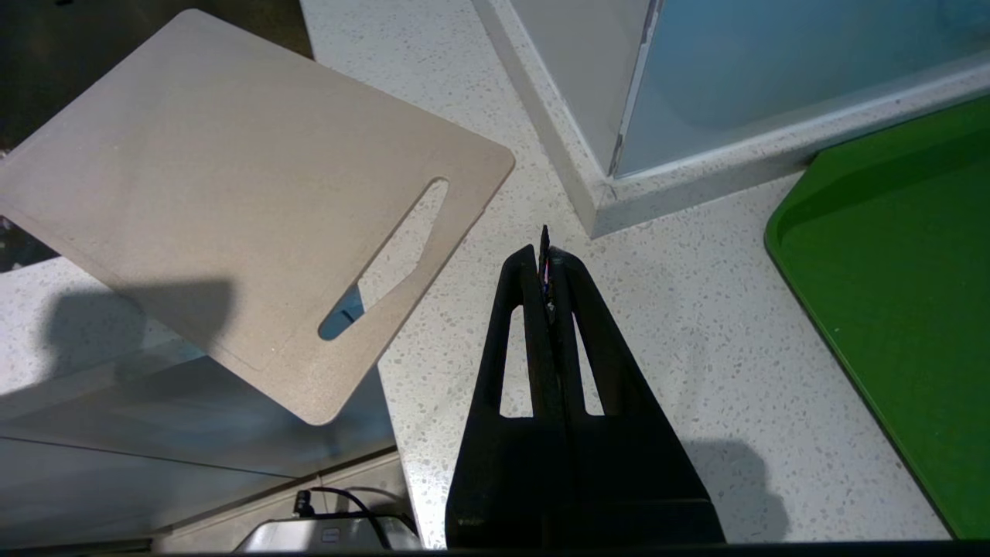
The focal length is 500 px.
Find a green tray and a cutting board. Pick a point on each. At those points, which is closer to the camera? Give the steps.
Green tray: pixel (878, 229), depth ≈ 34.3 cm
Cutting board: pixel (221, 180), depth ≈ 38.9 cm
Depths: 34.3 < 38.9
Answer: green tray
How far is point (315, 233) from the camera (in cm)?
36.6
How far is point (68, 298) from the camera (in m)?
0.360
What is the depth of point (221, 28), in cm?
46.1
